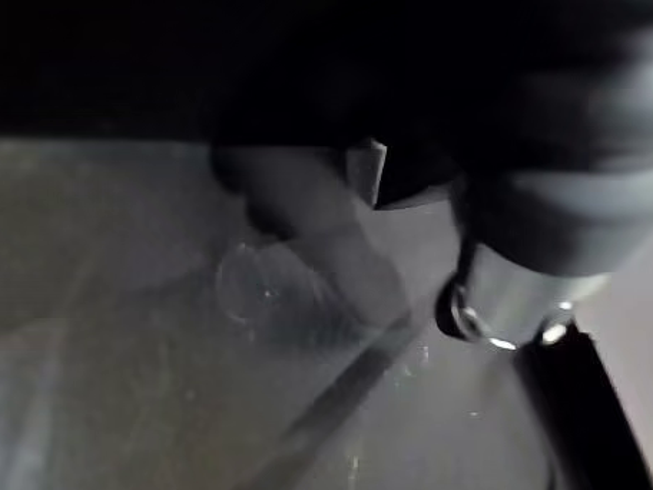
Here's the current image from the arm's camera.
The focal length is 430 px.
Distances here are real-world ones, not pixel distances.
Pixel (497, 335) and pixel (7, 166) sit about 120 mm from each other.
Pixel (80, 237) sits 89 mm from the camera.
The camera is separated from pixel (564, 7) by 68 mm.
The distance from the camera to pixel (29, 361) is 79 mm.
